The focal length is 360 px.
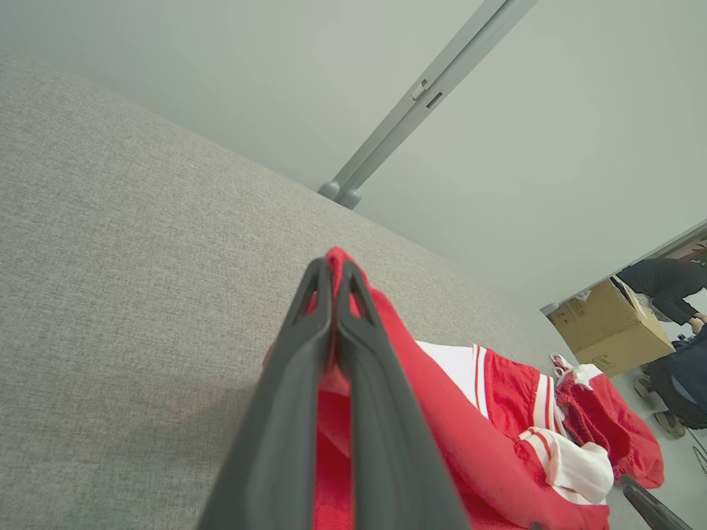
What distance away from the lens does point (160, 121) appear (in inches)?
12.04

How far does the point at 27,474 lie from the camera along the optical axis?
0.408ft

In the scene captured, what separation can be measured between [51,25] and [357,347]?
62.0cm

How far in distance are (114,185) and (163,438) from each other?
6.55 inches

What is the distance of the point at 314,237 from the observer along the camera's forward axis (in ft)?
1.112

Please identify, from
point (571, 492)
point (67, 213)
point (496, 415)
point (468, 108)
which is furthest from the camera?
point (468, 108)

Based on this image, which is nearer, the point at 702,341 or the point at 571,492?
the point at 571,492

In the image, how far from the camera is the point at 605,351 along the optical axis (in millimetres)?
1177

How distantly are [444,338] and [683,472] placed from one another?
197.9 cm

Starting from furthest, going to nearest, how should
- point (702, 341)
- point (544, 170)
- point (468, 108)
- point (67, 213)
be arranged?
point (702, 341)
point (544, 170)
point (468, 108)
point (67, 213)

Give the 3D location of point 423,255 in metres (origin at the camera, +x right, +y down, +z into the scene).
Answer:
(0.091, -0.013, 0.492)

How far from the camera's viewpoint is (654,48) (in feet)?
2.011

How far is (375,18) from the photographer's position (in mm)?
508

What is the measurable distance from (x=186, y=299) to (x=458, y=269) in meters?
0.426

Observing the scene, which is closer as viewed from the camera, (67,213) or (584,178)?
(67,213)

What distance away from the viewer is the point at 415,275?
0.428m

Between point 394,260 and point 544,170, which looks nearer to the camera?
point 394,260

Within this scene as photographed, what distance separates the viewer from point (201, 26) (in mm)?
461

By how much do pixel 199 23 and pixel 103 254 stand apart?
428 millimetres

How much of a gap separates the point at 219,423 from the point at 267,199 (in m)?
0.208

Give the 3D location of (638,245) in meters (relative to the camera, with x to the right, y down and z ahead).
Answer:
(0.767, -0.053, 1.023)

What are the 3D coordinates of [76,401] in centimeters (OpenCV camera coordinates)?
(-12.3, 6.1, 14.7)

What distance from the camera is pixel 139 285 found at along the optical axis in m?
0.195
